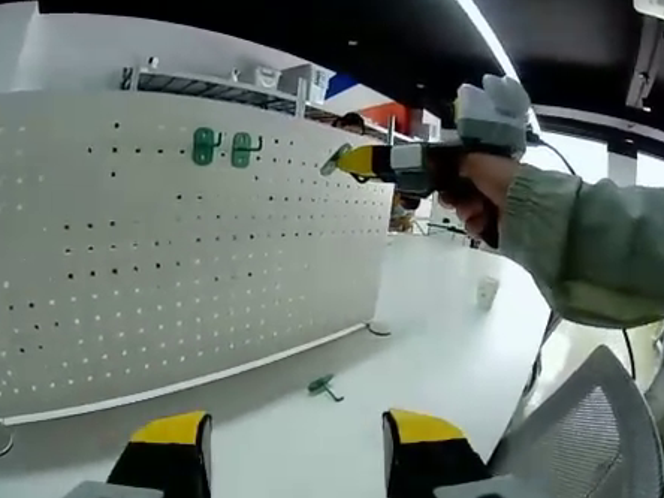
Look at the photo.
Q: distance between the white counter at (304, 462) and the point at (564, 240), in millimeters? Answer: 323 millimetres
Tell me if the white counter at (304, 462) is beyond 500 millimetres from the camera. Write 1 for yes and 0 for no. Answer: 0
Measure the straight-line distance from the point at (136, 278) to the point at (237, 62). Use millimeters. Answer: 3191 millimetres
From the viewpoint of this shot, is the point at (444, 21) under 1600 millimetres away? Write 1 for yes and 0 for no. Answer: 0
